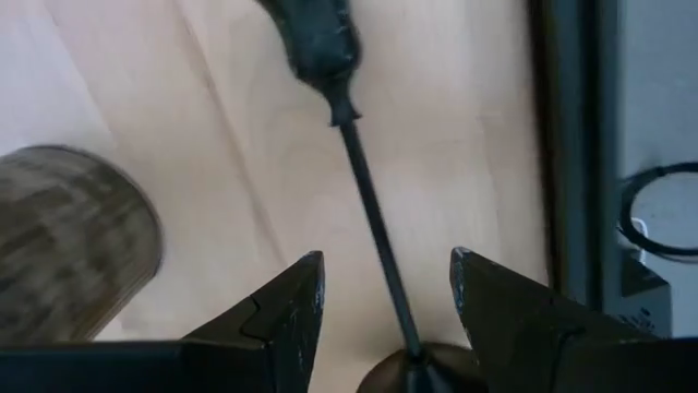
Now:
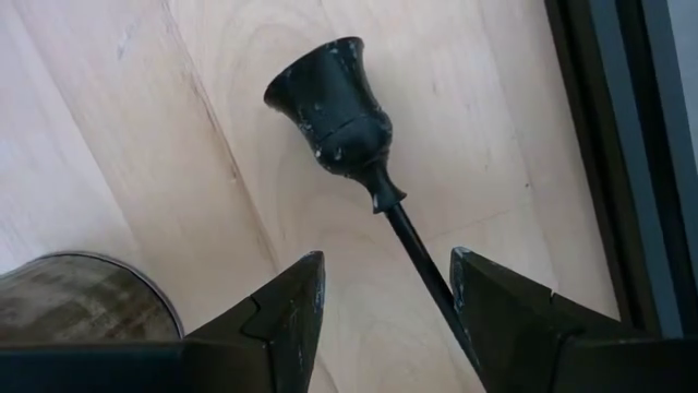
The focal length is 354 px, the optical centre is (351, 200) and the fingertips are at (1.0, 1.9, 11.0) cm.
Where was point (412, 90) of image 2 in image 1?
[382, 12]
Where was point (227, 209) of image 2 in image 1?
[201, 118]
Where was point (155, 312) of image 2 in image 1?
[135, 206]
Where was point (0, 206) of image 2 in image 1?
out of view
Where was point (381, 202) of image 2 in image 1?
[336, 117]
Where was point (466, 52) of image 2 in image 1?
out of view
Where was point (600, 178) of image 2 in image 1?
[542, 120]
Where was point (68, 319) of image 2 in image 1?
[54, 201]
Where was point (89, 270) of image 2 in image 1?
[73, 162]
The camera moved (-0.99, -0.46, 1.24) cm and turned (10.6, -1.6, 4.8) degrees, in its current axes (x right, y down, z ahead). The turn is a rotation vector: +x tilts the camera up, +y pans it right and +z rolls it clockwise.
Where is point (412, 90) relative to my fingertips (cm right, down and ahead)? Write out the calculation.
In image 1: (382, 12)
Lens distortion: small
With the camera's turn undone = (382, 12) rotated by (-10.6, 1.6, -4.8) degrees = (377, 87)
Parallax in x = 377 − 412 = -35 px
Pixels from centre = 377 − 351 = 26 px
Depth = (focal length × move right − pixels from centre × move ahead) / parallax = (354 × (-0.99) − 26 × 1.24) / (-35) = (-350.46 − 32.24) / (-35) = -382.7 / (-35) = 10.9 cm
Right of the camera = (x − centre x) × depth / focal length = (412 − 351) × 10.9 / 354 = 1.9 cm
Down from the camera = (y − centre y) × depth / focal length = (90 − 200) × 10.9 / 354 = -3.4 cm
From the fingertips = (right, down, depth) − fingertips = (1.9, -3.4, 10.9) − (1.0, 1.9, 11.0) = (0.9, -5.3, -0.1) cm
Between the fingers? no
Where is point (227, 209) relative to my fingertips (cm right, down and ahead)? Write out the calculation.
In image 1: (201, 118)
Lens distortion: small
With the camera's turn undone = (201, 118) rotated by (-10.6, 1.6, -4.8) degrees = (212, 197)
Parallax in x = 212 − 227 = -15 px
Pixels from centre = 212 − 351 = -139 px
Depth = (focal length × move right − pixels from centre × move ahead) / parallax = (354 × (-0.99) − (-139) × 1.24) / (-15) = (-350.46 − (-172.36)) / (-15) = -178.1 / (-15) = 11.9 cm
Right of the camera = (x − centre x) × depth / focal length = (227 − 351) × 11.9 / 354 = -4.2 cm
Down from the camera = (y − centre y) × depth / focal length = (209 − 200) × 11.9 / 354 = 0.3 cm
From the fingertips = (right, down, depth) − fingertips = (-4.2, 0.3, 11.9) − (1.0, 1.9, 11.0) = (-5.2, -1.6, 0.9) cm
Between the fingers? no
